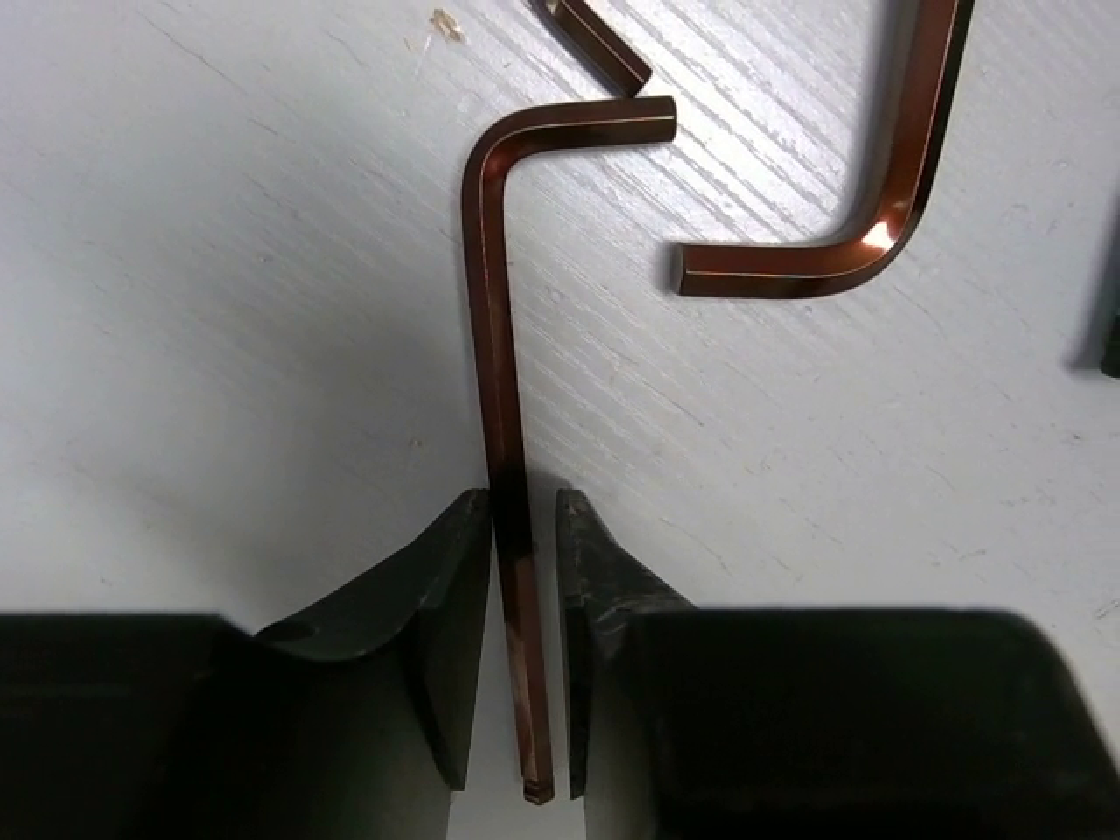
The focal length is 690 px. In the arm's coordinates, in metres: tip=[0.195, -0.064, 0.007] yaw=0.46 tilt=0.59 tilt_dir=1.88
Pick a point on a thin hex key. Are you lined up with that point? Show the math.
Thin hex key: pixel (616, 121)
Spot straight below the gripper: (521, 502)
Gap right in the image ≈ 0.018 m
Gap up in the image ≈ 0.076 m
Image right, in the arm's axes = (cos(yaw), sin(yaw)) = (cos(0.46), sin(0.46)) = (0.896, 0.444)
Image up, in the arm's axes = (-sin(yaw), cos(yaw)) = (-0.444, 0.896)
Move = gap right × image right + gap up × image up = 0.018 × (0.896, 0.444) + 0.076 × (-0.444, 0.896) = (-0.018, 0.076) m
New position = tip + move = (0.195, -0.064) + (-0.018, 0.076) = (0.177, 0.012) m
Length of the move = √((-0.018)² + 0.076²) = 0.078 m
Lined up (within 0.02 m)? 0.078 ≥ 0.02, so no
